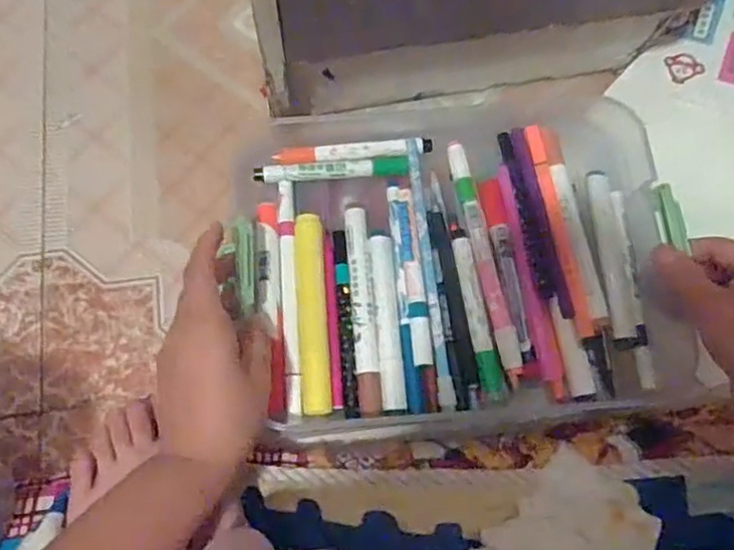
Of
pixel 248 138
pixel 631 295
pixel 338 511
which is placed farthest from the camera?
pixel 248 138

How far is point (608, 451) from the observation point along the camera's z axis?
0.409m

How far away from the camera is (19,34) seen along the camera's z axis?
1.837 ft

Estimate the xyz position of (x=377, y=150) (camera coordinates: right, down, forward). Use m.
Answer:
(0.007, -0.090, 0.470)

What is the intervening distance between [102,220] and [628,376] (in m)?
0.405

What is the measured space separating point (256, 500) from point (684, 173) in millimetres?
426

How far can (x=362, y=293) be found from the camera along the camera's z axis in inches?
17.06

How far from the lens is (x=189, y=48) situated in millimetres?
565

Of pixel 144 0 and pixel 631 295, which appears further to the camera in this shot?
pixel 144 0

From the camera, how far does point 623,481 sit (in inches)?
15.62

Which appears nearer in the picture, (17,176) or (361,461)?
(361,461)

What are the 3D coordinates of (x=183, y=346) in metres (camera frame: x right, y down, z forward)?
(-0.100, 0.039, 0.354)

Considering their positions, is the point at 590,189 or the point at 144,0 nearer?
the point at 590,189

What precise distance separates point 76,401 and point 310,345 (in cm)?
18.4

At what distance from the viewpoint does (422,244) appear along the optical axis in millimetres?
442

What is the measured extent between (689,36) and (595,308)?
278mm

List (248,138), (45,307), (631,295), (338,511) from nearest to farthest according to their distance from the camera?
(338,511) → (631,295) → (45,307) → (248,138)

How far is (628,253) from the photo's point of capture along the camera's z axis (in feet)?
1.463

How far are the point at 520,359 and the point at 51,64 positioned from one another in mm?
455

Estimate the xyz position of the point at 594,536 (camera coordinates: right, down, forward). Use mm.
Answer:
(129, 148, 368)

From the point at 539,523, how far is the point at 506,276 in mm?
155

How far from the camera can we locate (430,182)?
18.37 inches

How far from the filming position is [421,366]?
1.384ft
